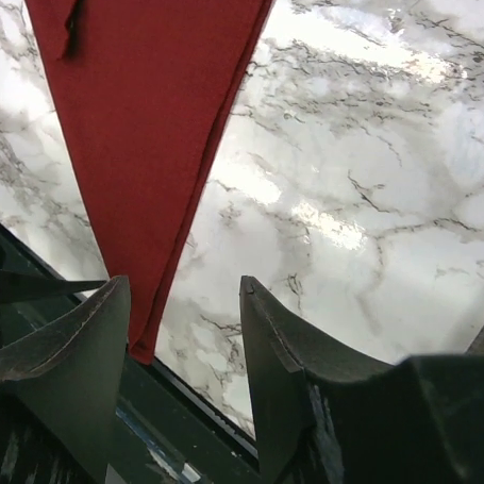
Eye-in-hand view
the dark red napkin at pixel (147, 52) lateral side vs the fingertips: left
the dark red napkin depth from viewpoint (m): 0.293
